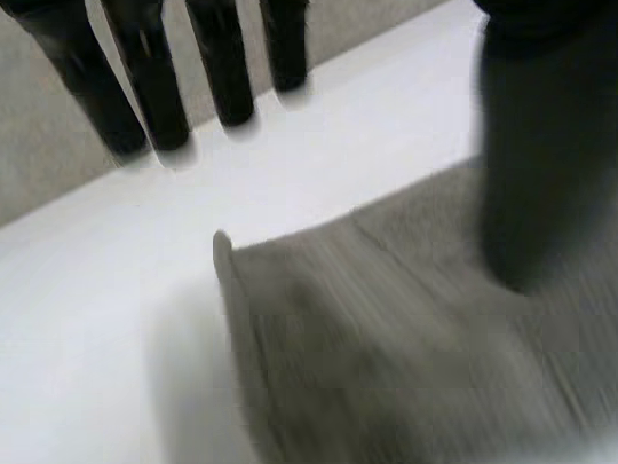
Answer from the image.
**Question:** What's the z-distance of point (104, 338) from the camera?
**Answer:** About 317 mm

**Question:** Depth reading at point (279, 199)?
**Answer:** About 408 mm

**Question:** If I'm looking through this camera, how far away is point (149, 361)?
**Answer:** About 282 mm

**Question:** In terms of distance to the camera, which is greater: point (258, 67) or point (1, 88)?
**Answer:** Point (258, 67)

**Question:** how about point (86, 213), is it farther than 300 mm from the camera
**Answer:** Yep

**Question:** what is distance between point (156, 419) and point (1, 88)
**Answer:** About 541 mm

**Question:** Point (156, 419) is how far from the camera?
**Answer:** About 243 mm

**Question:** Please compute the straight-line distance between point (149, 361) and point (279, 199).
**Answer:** About 185 mm

